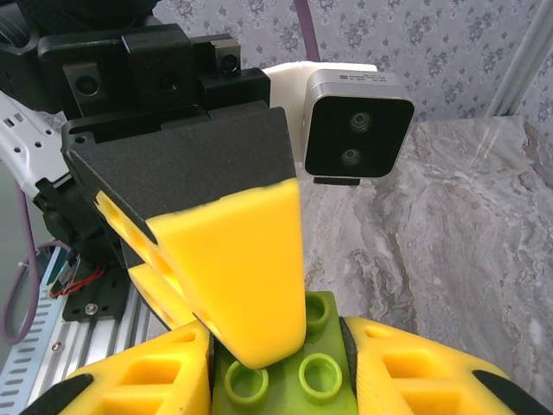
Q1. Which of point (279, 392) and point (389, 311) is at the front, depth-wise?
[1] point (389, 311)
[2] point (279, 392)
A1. 2

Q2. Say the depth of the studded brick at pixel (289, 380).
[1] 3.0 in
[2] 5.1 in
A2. 1

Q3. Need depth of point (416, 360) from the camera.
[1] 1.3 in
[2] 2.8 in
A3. 2

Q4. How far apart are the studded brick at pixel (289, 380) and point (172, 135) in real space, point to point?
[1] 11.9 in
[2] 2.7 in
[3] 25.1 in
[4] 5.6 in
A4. 2

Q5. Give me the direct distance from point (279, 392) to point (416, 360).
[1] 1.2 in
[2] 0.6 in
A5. 1

